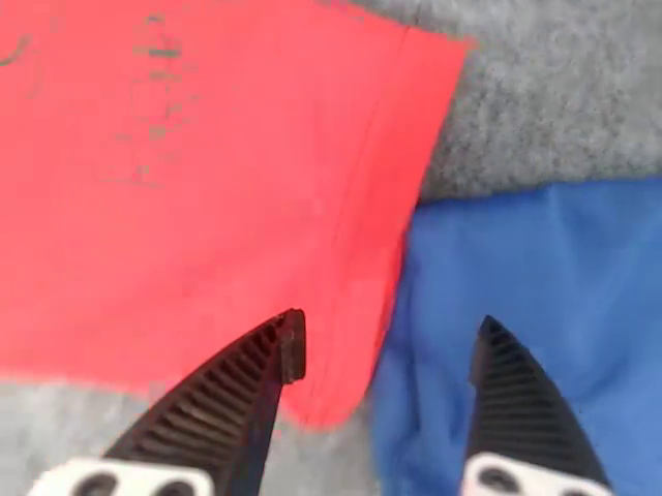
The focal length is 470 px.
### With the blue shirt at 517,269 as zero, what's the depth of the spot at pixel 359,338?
Looks like 2.3 centimetres.

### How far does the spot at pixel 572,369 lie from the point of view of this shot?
I'd say 16.4 centimetres.

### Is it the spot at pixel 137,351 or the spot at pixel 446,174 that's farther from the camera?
I think the spot at pixel 137,351.

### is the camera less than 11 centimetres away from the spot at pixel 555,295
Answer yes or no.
No.

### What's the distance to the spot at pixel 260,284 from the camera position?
It's about 17.5 centimetres away.

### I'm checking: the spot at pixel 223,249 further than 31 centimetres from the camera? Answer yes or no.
No.

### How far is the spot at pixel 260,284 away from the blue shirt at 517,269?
Straight line: 9.1 centimetres.

